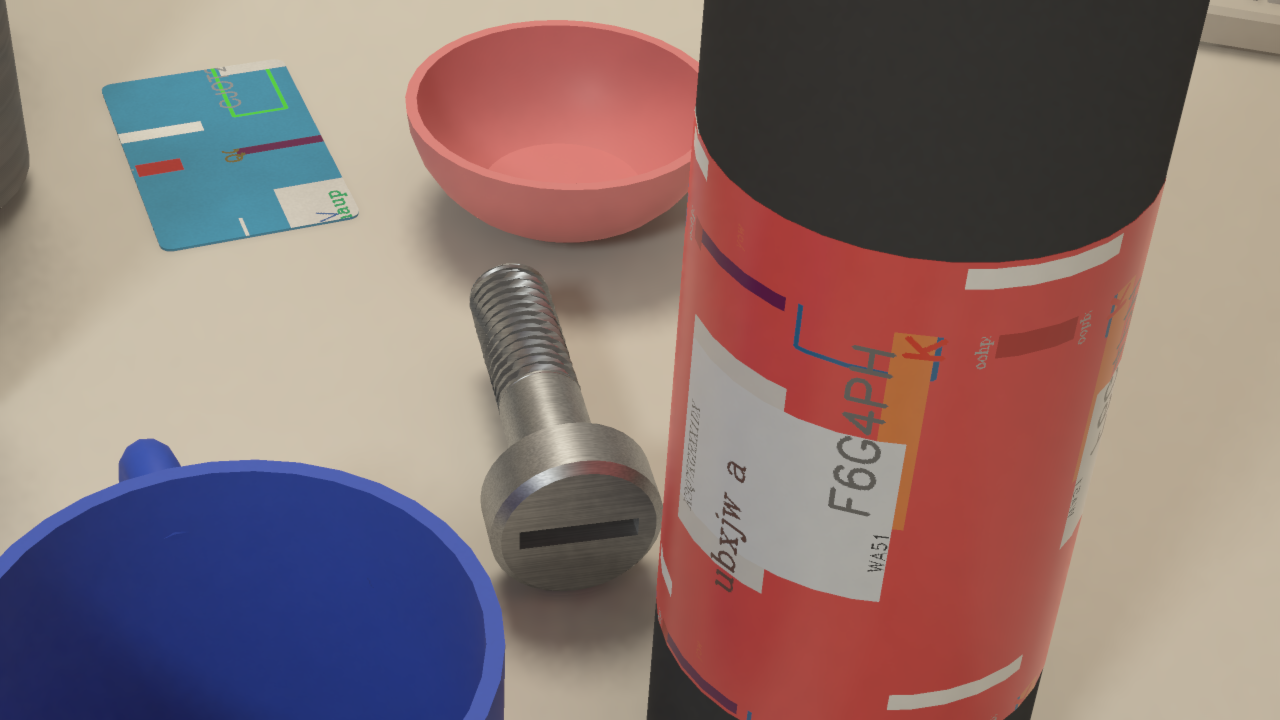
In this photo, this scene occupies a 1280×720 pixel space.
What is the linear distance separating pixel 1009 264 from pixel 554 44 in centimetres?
30.4

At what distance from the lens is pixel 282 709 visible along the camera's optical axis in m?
0.40

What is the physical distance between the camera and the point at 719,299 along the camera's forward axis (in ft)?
1.11

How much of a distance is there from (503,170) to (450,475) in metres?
0.12

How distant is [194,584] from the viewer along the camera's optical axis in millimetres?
376

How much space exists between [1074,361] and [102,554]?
0.546 feet

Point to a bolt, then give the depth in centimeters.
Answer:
(556, 461), 44.0 centimeters

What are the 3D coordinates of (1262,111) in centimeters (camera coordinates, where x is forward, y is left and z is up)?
(63.7, -18.8, 7.5)

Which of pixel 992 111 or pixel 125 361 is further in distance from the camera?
pixel 125 361

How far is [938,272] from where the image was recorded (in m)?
0.31

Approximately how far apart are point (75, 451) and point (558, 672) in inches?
5.16

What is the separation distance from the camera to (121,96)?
1.997ft

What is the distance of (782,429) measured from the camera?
33.9 cm

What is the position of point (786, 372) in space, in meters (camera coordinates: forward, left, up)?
(0.332, -0.023, -0.002)

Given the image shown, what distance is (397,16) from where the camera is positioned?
0.65m

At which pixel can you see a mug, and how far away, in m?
[246, 601], 0.382 m

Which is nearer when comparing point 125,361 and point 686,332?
point 686,332

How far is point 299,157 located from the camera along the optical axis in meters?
0.59

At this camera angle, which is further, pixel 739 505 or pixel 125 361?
pixel 125 361
